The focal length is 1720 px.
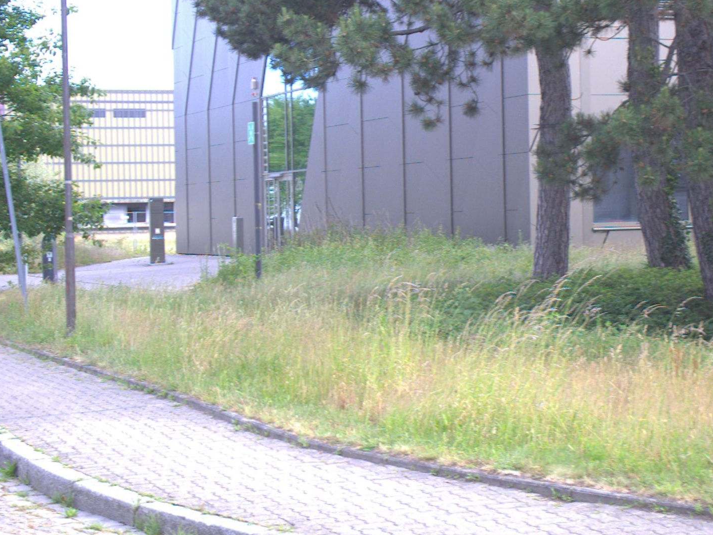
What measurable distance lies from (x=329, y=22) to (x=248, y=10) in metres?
3.33

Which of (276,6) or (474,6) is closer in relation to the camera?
(474,6)

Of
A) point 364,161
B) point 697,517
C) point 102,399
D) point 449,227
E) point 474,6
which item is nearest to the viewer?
point 697,517

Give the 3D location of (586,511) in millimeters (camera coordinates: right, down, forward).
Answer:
(1181, 1244, 8868)

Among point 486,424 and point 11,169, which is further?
point 11,169

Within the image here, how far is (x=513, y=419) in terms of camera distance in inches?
411

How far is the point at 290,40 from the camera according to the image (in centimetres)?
2198

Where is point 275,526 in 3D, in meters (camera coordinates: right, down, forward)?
(-0.41, 1.29, 8.65)

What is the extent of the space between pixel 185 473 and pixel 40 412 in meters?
3.27

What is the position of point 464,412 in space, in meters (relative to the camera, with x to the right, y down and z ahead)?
(0.67, 0.90, 10.74)

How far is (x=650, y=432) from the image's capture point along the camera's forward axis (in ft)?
31.7

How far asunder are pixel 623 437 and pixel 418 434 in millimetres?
1375

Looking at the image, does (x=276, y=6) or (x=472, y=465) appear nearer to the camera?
(x=472, y=465)

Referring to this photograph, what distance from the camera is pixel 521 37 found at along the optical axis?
59.6 ft

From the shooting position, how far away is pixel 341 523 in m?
8.66

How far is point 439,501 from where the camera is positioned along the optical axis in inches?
360

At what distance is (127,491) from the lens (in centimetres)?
974

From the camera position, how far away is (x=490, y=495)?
30.5 feet

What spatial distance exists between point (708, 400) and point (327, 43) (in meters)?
9.91

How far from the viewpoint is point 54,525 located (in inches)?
372

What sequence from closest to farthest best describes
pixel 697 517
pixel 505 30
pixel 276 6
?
pixel 697 517 → pixel 505 30 → pixel 276 6

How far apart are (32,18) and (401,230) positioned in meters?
10.2

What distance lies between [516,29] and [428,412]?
7.91 metres
